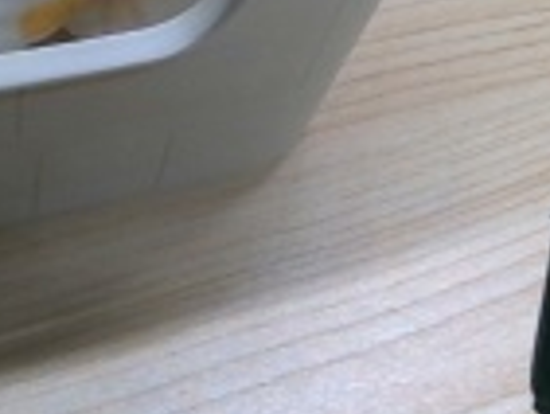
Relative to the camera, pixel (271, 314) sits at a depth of 16.4 cm.
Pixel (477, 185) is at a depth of 19.6 cm.
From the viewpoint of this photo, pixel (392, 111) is 20.3 cm away.
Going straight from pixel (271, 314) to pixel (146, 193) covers 3.4 cm.
